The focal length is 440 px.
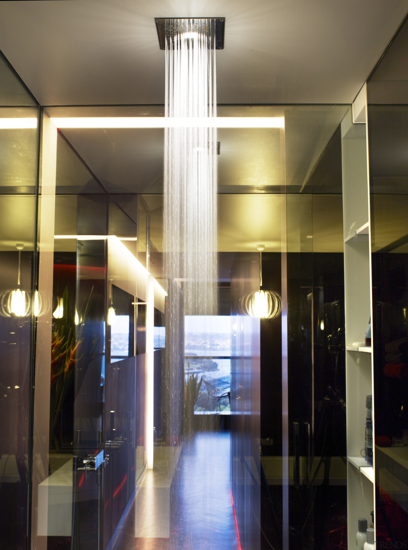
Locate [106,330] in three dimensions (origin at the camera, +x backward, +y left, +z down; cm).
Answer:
(-206, 45, 26)

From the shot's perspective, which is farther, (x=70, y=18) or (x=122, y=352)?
(x=122, y=352)

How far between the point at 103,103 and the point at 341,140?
3.71ft

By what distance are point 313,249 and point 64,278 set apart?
119 cm

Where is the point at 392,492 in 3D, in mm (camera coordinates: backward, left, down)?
(-1607, -681, 788)

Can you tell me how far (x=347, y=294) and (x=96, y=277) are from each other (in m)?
1.17

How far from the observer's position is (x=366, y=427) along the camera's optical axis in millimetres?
1949

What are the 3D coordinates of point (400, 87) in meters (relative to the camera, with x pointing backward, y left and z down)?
(-1.58, -0.70, -0.67)

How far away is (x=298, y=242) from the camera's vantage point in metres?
2.07

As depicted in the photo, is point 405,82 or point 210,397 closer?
point 405,82

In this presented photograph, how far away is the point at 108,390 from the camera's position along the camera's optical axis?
2.05 meters

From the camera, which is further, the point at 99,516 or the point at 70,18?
the point at 99,516

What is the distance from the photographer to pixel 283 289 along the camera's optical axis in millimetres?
2053

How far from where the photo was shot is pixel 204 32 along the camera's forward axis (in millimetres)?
1646

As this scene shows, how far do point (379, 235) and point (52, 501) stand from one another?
1846 mm

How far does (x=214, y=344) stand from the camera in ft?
6.65

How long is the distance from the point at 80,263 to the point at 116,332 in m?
0.38

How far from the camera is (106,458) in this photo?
2.02 meters

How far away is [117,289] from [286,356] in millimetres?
840

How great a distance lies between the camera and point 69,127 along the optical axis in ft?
6.98

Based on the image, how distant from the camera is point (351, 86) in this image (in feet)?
6.35
